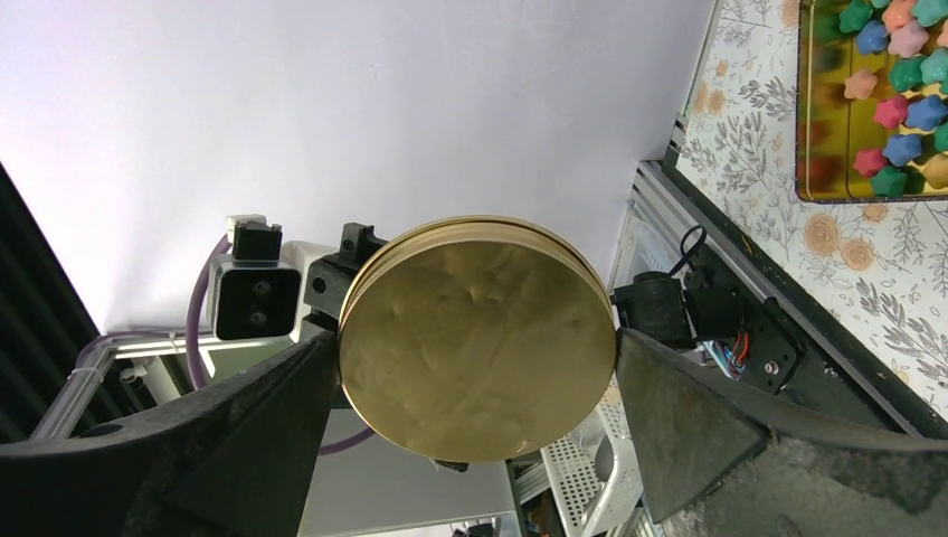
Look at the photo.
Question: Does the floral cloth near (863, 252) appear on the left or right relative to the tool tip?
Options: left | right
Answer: right

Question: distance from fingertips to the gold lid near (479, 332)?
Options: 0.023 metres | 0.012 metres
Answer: 0.012 metres

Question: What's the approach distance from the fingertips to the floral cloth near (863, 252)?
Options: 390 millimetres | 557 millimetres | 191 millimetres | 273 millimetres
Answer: 191 millimetres

